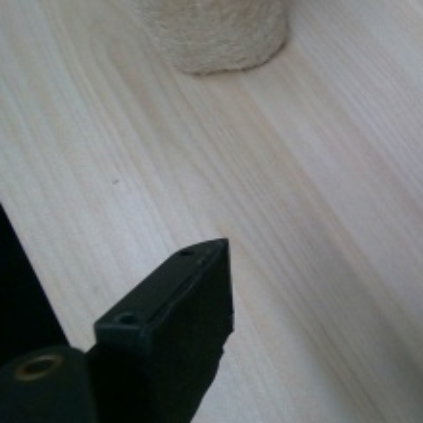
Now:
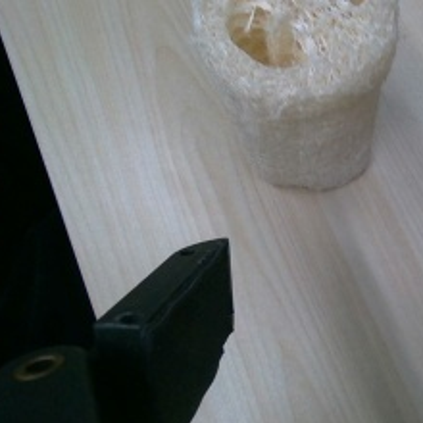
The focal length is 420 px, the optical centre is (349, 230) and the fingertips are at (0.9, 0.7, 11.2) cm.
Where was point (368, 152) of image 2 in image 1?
[282, 17]
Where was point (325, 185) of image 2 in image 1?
[244, 61]
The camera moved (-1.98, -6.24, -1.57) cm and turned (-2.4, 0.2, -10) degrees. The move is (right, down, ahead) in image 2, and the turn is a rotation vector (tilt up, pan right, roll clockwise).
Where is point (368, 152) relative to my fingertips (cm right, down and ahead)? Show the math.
In image 1: (282, 17)
Lens distortion: small
With the camera's turn undone = (282, 17) rotated by (2.4, -0.2, 10) degrees = (319, -14)
Shift in y = -14 - 152 = -166 px
Pixels from centre = -14 - 230 = -244 px
Depth = (focal length * move down - pixels from centre * move ahead) / shift = (420 * (-6.24) - (-244) * (-1.57)) / (-166) = (-2620.8 - 383.08) / (-166) = -3003.88 / (-166) = 18.1 cm
Right of the camera = (x - centre x) * depth / focal length = (368 - 349) * 18.1 / 420 = 0.8 cm
Down from the camera = (y - centre y) * depth / focal length = (152 - 230) * 18.1 / 420 = -3.4 cm
Offset = (right, down, depth) - fingertips = (0.8, -3.4, 18.1) - (0.9, 0.7, 11.2) = (-0.1, -4.1, 6.9) cm
Between the fingers? no
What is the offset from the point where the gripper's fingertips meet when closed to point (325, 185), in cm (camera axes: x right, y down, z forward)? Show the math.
In image 1: (244, 61)
Lens distortion: small
With the camera's turn undone = (244, 61) rotated by (2.4, -0.2, 10) degrees = (274, 24)
Shift in y = 24 - 185 = -161 px
Pixels from centre = 24 - 230 = -206 px
Depth = (focal length * move down - pixels from centre * move ahead) / shift = (420 * (-6.24) - (-206) * (-1.57)) / (-161) = (-2620.8 - 323.42) / (-161) = -2944.22 / (-161) = 18.3 cm
Right of the camera = (x - centre x) * depth / focal length = (325 - 349) * 18.3 / 420 = -1.0 cm
Down from the camera = (y - centre y) * depth / focal length = (185 - 230) * 18.3 / 420 = -2.0 cm
Offset = (right, down, depth) - fingertips = (-1.0, -2.0, 18.3) - (0.9, 0.7, 11.2) = (-1.9, -2.7, 7.1) cm
Between the fingers? no
